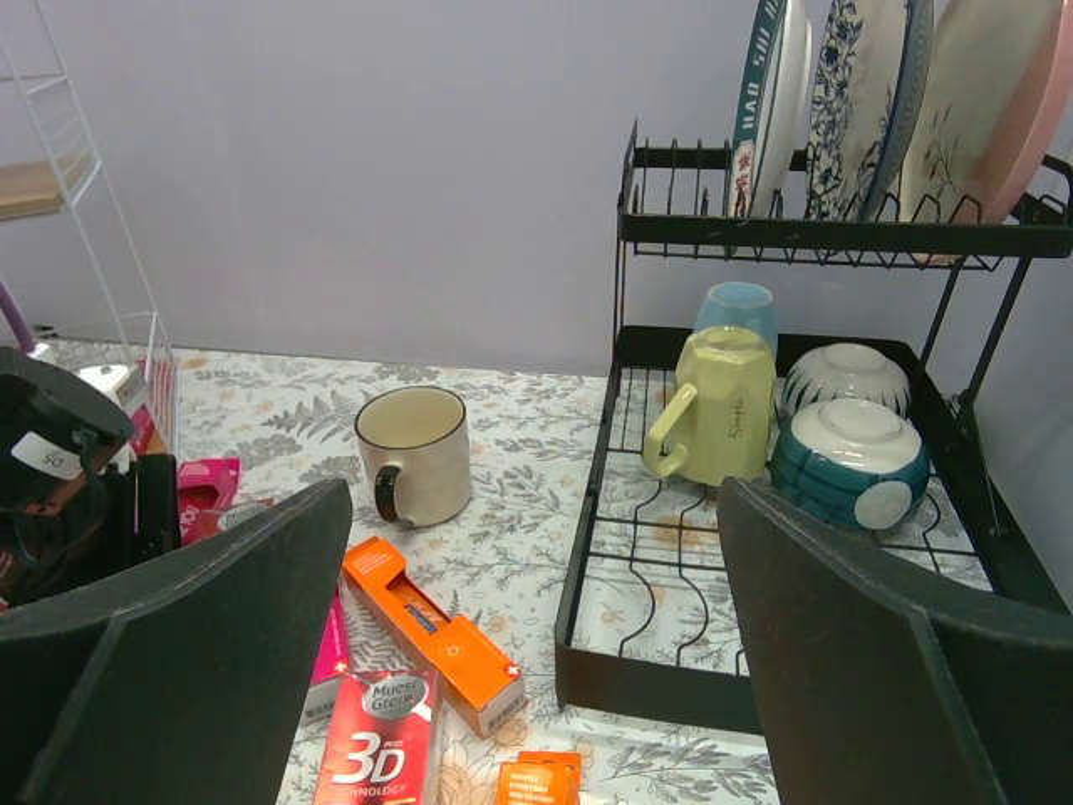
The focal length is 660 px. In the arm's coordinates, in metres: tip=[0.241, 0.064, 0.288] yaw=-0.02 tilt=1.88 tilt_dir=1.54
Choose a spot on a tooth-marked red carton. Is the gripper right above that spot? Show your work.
Tooth-marked red carton: pixel (381, 762)
Spot straight below the gripper: below the image
Error right in the image ≈ -0.091 m
Error up in the image ≈ 0.073 m
Image right, in the arm's axes = (cos(yaw), sin(yaw)) = (cos(-0.02), sin(-0.02)) = (1.000, -0.020)
Image up, in the arm's axes = (-sin(yaw), cos(yaw)) = (0.020, 1.000)
Move = error right × image right + error up × image up = -0.091 × (1.000, -0.020) + 0.073 × (0.020, 1.000) = (-0.090, 0.075) m
New position = tip + move = (0.241, 0.064) + (-0.090, 0.075) = (0.151, 0.139) m
Length of the move = √((-0.090)² + 0.075²) = 0.117 m
Lined up (within 0.02 m)? 0.117 ≥ 0.02, so no
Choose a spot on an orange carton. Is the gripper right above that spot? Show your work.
Orange carton: pixel (482, 678)
Spot straight below the gripper: below the image
Error right in the image ≈ -0.044 m
Error up in the image ≈ 0.126 m
Image right, in the arm's axes = (cos(yaw), sin(yaw)) = (cos(-0.02), sin(-0.02)) = (1.000, -0.020)
Image up, in the arm's axes = (-sin(yaw), cos(yaw)) = (0.020, 1.000)
Move = error right × image right + error up × image up = -0.044 × (1.000, -0.020) + 0.126 × (0.020, 1.000) = (-0.041, 0.127) m
New position = tip + move = (0.241, 0.064) + (-0.041, 0.127) = (0.200, 0.191) m
Length of the move = √((-0.041)² + 0.127²) = 0.133 m
Lined up (within 0.02 m)? 0.133 ≥ 0.02, so no
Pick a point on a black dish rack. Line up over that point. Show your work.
Black dish rack: pixel (631, 552)
Spot straight below the gripper: below the image
Error right in the image ≈ 0.058 m
Error up in the image ≈ 0.251 m
Image right, in the arm's axes = (cos(yaw), sin(yaw)) = (cos(-0.02), sin(-0.02)) = (1.000, -0.020)
Image up, in the arm's axes = (-sin(yaw), cos(yaw)) = (0.020, 1.000)
Move = error right × image right + error up × image up = 0.058 × (1.000, -0.020) + 0.251 × (0.020, 1.000) = (0.063, 0.250) m
New position = tip + move = (0.241, 0.064) + (0.063, 0.250) = (0.304, 0.314) m
Length of the move = √(0.063² + 0.250²) = 0.258 m
Lined up to begin with (within 0.02 m)? 0.258 ≥ 0.02, so no
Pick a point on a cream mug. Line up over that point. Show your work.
Cream mug: pixel (411, 428)
Spot straight below the gripper: below the image
Error right in the image ≈ -0.117 m
Error up in the image ≈ 0.342 m
Image right, in the arm's axes = (cos(yaw), sin(yaw)) = (cos(-0.02), sin(-0.02)) = (1.000, -0.020)
Image up, in the arm's axes = (-sin(yaw), cos(yaw)) = (0.020, 1.000)
Move = error right × image right + error up × image up = -0.117 × (1.000, -0.020) + 0.342 × (0.020, 1.000) = (-0.110, 0.344) m
New position = tip + move = (0.241, 0.064) + (-0.110, 0.344) = (0.131, 0.408) m
Length of the move = √((-0.110)² + 0.344²) = 0.361 m
Lined up to begin with (within 0.02 m)? 0.361 ≥ 0.02, so no
